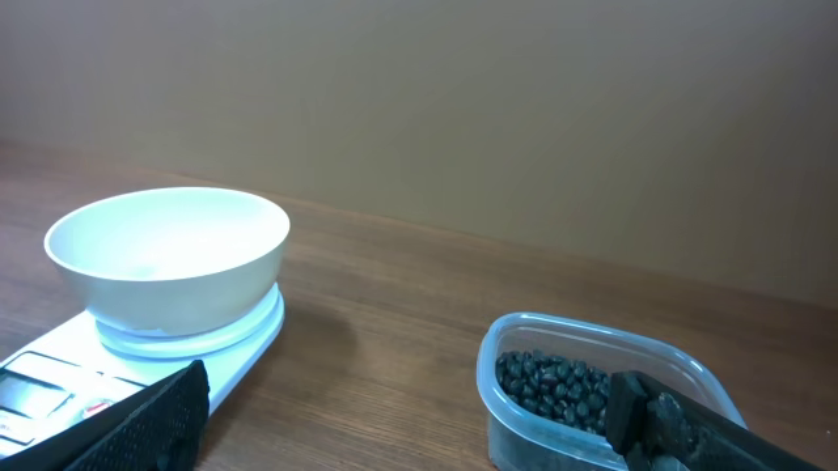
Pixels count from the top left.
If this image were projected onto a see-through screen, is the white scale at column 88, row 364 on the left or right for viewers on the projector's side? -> Left.
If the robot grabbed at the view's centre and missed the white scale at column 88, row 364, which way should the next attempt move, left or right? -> Left.
